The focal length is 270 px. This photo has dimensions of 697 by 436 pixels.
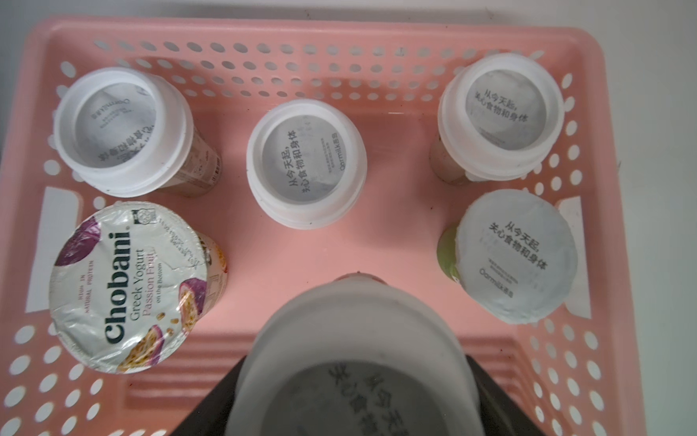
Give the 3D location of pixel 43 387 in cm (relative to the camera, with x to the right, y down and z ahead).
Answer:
(-17.5, 9.1, 15.6)

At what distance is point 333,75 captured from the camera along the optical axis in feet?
0.660

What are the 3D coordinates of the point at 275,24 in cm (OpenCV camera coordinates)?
(-4.5, -11.2, 16.6)

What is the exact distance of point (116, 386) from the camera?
0.201m

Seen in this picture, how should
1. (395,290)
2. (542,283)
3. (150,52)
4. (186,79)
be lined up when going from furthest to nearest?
(186,79)
(150,52)
(542,283)
(395,290)

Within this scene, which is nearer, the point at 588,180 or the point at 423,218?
the point at 588,180

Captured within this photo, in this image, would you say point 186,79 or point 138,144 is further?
point 186,79

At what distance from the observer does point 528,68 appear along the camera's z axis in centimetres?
15.3

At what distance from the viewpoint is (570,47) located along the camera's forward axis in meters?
0.160

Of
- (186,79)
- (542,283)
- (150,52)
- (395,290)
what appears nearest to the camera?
(395,290)

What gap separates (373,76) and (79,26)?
182mm

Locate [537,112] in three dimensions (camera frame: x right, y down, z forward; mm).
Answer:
(112, -58, 155)

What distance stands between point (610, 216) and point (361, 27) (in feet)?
0.582

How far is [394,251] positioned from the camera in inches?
8.70

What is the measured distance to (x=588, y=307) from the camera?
154 millimetres

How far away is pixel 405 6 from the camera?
9.87 inches

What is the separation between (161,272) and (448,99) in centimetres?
20.3

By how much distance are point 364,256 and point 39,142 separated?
0.209 meters

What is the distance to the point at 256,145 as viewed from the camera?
152 millimetres

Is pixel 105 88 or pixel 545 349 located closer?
pixel 105 88

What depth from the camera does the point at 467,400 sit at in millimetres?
62

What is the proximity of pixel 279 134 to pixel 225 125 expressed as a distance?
0.333ft

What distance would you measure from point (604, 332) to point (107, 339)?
283mm
